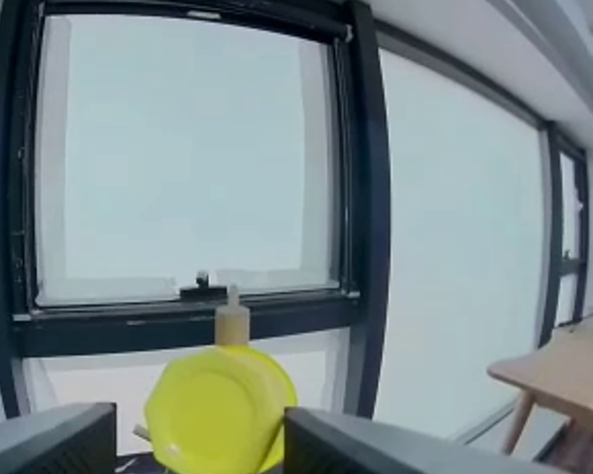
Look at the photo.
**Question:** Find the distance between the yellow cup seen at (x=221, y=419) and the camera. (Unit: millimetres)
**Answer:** 96 millimetres

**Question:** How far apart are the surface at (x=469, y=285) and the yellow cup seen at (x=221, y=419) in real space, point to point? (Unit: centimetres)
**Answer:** 143.3 centimetres

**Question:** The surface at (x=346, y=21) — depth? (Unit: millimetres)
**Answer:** 868 millimetres

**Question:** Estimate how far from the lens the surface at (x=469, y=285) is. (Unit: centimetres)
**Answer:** 130.3 centimetres

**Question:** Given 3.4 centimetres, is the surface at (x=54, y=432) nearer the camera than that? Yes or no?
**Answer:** No

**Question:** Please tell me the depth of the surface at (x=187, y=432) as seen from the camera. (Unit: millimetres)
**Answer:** 93 millimetres

